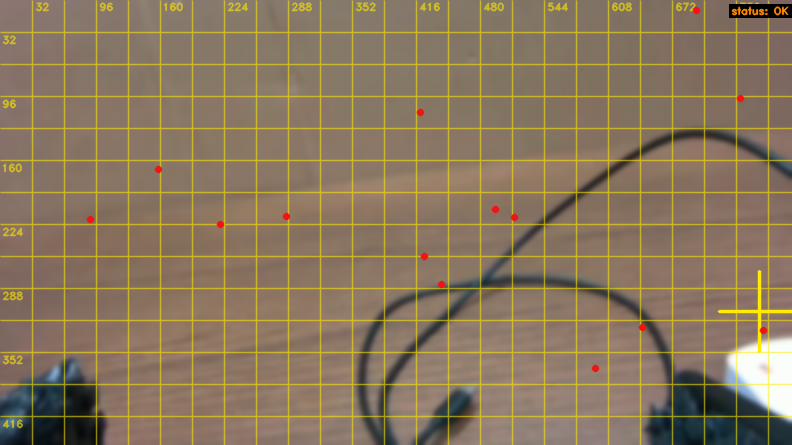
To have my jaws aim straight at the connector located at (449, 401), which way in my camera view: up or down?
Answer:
down
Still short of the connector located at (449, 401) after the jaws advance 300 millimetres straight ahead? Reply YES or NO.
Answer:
NO
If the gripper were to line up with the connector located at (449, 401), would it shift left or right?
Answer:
right
